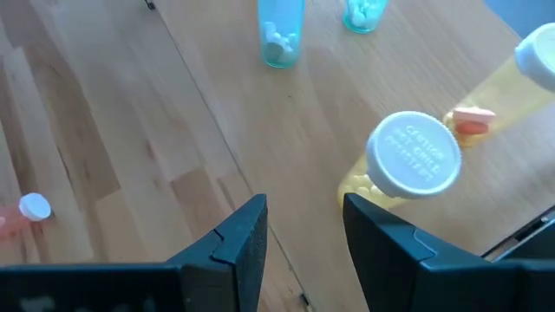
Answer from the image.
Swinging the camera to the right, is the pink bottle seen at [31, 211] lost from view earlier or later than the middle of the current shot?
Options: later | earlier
earlier
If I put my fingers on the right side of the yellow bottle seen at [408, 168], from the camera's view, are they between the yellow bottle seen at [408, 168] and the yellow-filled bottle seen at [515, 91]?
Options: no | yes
yes
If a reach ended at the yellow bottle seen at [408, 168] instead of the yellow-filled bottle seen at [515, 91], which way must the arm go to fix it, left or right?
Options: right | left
right
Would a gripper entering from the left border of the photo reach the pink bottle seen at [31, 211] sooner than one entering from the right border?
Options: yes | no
yes
